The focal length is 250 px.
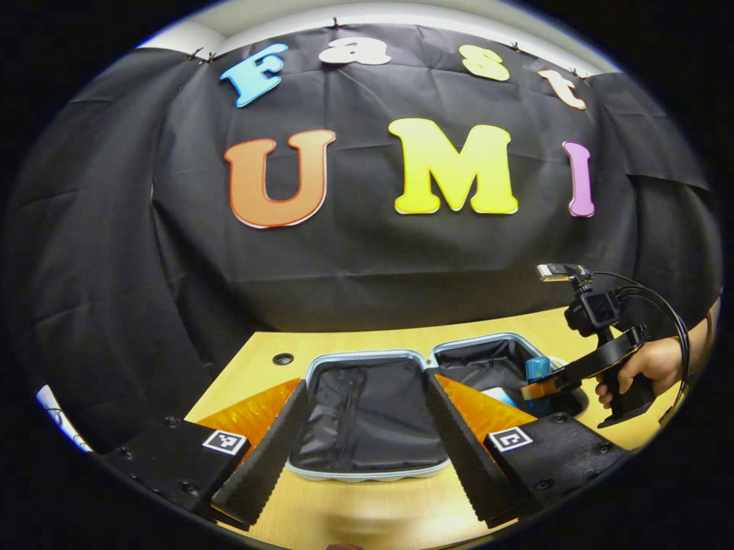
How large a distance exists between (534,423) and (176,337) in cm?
75.6

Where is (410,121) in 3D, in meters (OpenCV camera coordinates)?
(0.108, -0.439, 0.489)

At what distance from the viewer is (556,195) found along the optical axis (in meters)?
0.52

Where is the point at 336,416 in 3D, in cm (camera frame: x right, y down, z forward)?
(-4.7, 24.2, 30.6)

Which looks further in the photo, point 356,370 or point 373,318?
point 373,318

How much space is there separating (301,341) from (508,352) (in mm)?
491

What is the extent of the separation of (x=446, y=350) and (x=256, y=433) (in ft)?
1.39

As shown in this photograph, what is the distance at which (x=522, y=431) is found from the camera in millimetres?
58

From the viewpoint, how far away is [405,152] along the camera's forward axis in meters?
0.51

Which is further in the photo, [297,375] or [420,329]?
[420,329]

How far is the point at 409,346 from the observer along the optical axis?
1.796 ft

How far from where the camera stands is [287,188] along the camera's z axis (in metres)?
0.54

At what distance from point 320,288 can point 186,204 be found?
47.7 centimetres

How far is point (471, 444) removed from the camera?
0.210ft

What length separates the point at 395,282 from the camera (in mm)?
595

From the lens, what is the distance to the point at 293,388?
0.414ft

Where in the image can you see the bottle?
(537, 369)
